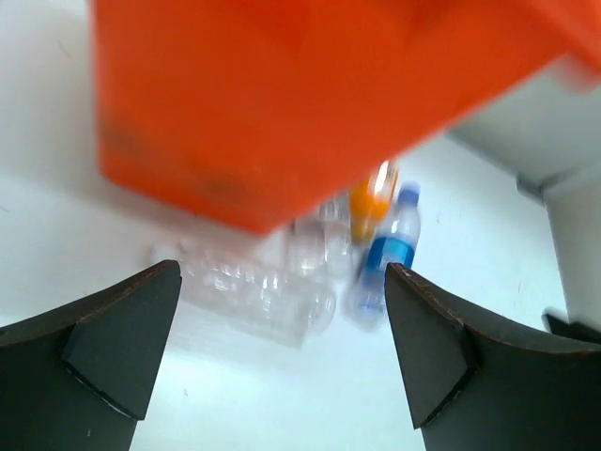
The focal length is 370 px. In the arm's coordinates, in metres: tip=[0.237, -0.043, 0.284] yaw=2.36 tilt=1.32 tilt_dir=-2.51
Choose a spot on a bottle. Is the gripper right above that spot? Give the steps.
Bottle: at (397, 235)
Where the gripper would land: (150, 336)
Offset right in the picture ≈ 0.306 m
Offset up in the picture ≈ 0.152 m
Picture right, in the arm's axes = (cos(yaw), sin(yaw)) = (cos(2.36), sin(2.36)) = (-0.710, 0.704)
Picture up, in the arm's axes = (-sin(yaw), cos(yaw)) = (-0.704, -0.710)
Move = offset right × picture right + offset up × picture up = 0.306 × (-0.710, 0.704) + 0.152 × (-0.704, -0.710) = (-0.324, 0.108) m
Goal = tip + move = (0.237, -0.043) + (-0.324, 0.108) = (-0.087, 0.065) m
Length of the move = √((-0.324)² + 0.108²) = 0.342 m
Lined up (within 0.02 m)? 0.342 ≥ 0.02, so no
